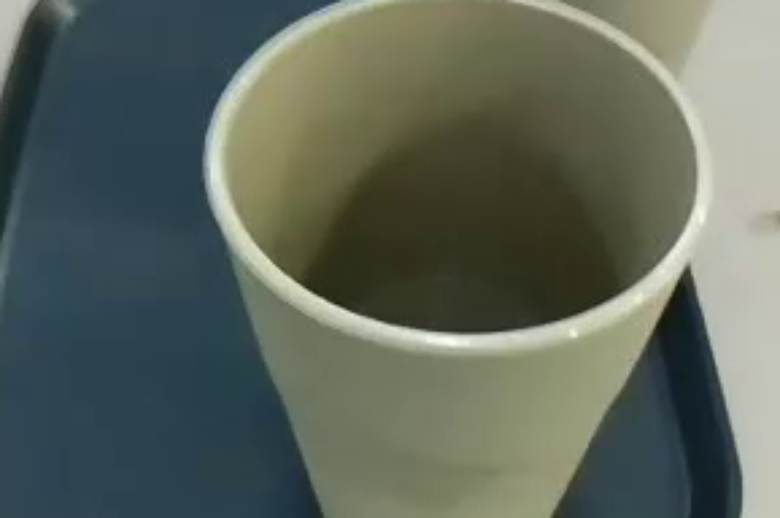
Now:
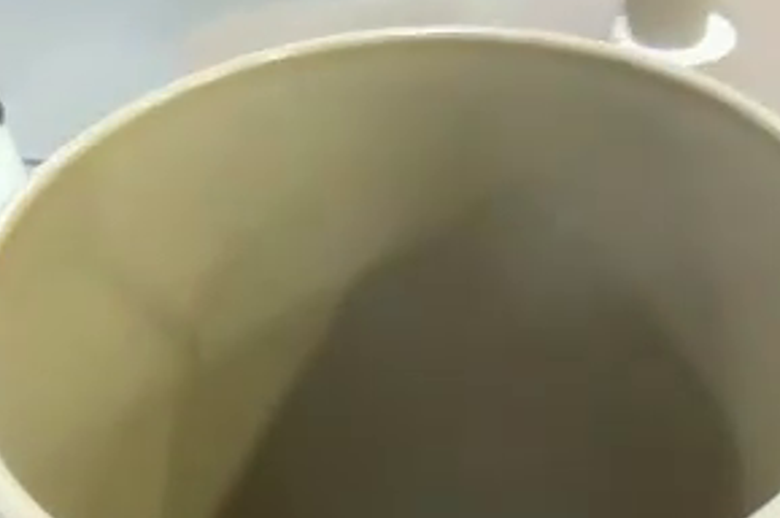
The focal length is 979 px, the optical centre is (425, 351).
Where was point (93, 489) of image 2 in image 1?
out of view
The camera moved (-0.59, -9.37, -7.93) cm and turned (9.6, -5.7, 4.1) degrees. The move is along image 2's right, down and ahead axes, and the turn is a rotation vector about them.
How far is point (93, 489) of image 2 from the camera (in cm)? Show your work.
In image 1: out of view, so can't triangulate
Depth ~ 10.4 cm
